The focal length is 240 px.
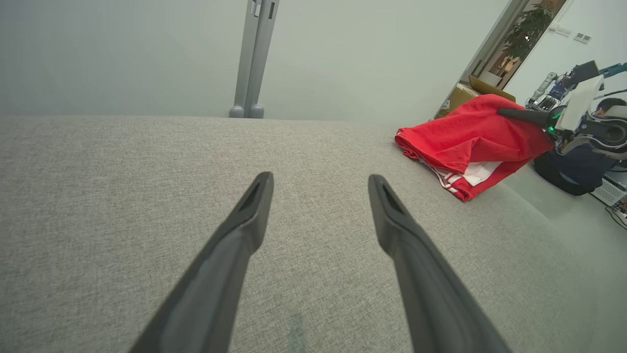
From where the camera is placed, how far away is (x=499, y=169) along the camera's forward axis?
0.361 meters

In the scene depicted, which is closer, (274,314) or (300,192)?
(274,314)

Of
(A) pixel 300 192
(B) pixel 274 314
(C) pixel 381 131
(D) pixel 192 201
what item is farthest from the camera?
(C) pixel 381 131

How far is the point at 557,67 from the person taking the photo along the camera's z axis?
7.844 feet

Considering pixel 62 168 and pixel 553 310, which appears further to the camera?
pixel 553 310

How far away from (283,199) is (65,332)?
15.7 centimetres

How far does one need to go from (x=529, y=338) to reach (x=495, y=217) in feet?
0.552

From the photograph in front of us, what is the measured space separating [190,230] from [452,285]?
0.538 feet

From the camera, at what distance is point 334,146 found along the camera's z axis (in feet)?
1.091

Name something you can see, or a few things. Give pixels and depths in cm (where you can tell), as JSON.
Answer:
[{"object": "leafy plant", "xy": [531, 26]}, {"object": "pale wall", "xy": [122, 49], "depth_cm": 41.9}, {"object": "grey metal post", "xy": [254, 54], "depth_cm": 53.5}]

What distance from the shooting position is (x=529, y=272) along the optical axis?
27.0 centimetres

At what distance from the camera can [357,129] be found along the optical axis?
41.2cm

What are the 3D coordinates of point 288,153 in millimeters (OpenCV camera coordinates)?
(-29, -19, 282)

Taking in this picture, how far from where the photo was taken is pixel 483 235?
0.288 meters

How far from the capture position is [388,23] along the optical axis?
63.9 cm

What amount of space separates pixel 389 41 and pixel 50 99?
0.781m

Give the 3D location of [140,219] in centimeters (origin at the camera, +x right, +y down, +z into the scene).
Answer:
(-11.9, 3.5, 16.2)

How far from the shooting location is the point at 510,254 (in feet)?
0.924
